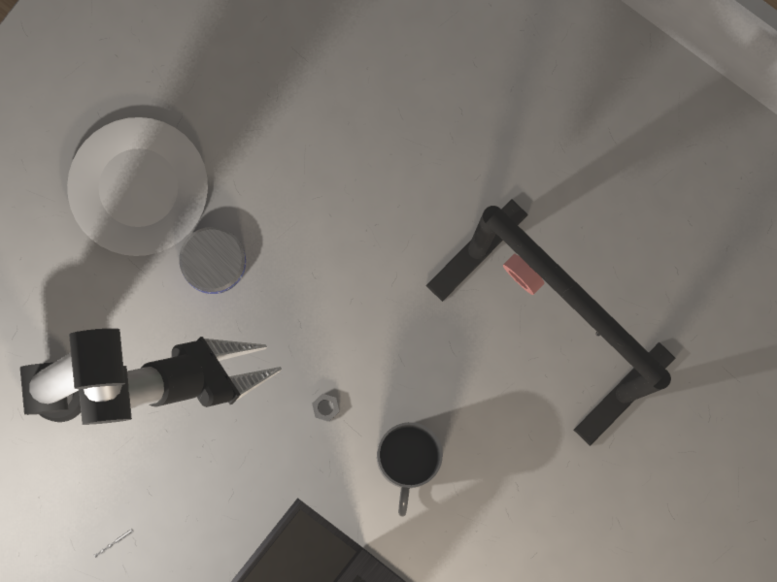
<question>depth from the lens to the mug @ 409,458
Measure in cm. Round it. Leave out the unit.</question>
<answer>276</answer>
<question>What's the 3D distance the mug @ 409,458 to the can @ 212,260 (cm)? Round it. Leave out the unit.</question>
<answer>36</answer>
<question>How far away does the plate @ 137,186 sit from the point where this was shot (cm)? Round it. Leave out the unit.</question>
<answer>279</answer>
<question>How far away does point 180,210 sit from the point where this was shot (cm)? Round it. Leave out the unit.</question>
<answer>279</answer>
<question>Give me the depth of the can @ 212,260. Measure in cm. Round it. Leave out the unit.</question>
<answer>275</answer>
